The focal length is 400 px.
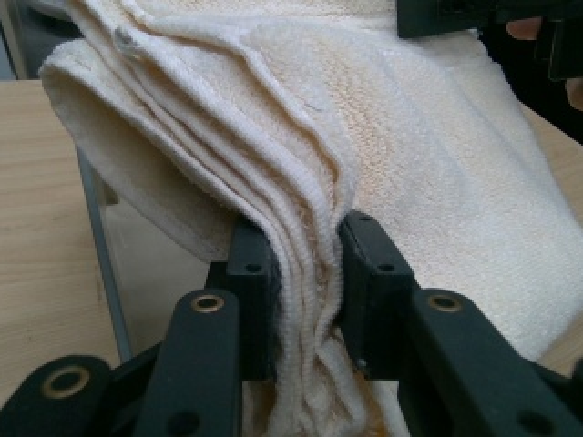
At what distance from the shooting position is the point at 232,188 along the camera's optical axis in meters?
0.09

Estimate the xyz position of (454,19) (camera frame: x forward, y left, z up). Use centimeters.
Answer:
(18.7, -7.5, 9.2)

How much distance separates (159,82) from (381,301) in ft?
0.22

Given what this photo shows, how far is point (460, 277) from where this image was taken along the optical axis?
12.3 cm

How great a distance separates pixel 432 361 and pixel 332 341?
0.108 feet

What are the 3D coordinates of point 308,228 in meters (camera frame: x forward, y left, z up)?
(0.094, -0.004, -0.002)

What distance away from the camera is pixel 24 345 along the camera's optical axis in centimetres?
22.8

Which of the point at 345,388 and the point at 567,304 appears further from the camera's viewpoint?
the point at 567,304

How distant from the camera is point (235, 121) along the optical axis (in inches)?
3.38

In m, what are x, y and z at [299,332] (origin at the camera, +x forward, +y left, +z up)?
(0.092, -0.002, -0.026)

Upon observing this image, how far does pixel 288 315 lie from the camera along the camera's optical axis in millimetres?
90

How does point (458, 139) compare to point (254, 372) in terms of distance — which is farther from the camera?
point (458, 139)

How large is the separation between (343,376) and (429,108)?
0.12 meters

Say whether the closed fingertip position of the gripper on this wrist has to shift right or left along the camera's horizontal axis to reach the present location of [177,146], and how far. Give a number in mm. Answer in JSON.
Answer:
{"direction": "left", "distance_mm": 27}

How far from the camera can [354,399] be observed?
0.09 m

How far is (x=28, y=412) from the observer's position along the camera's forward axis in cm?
4.8

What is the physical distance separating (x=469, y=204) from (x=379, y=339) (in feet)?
0.27

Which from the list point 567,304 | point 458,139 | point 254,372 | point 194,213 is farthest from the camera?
point 458,139

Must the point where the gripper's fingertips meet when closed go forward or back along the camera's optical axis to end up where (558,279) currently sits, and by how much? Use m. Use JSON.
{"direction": "forward", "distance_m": 0.028}

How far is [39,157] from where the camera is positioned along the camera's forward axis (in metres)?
0.33

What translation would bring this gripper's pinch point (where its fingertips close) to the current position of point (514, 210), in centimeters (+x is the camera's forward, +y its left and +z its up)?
(4.3, -8.4, 1.1)

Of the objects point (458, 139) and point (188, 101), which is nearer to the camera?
point (188, 101)

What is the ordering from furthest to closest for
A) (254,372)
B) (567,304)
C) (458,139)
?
(458,139), (567,304), (254,372)

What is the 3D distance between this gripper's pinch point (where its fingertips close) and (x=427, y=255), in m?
0.04

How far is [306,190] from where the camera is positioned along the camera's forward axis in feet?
0.30

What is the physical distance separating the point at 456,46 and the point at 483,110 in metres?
0.04

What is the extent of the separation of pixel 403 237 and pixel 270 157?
5.4 centimetres
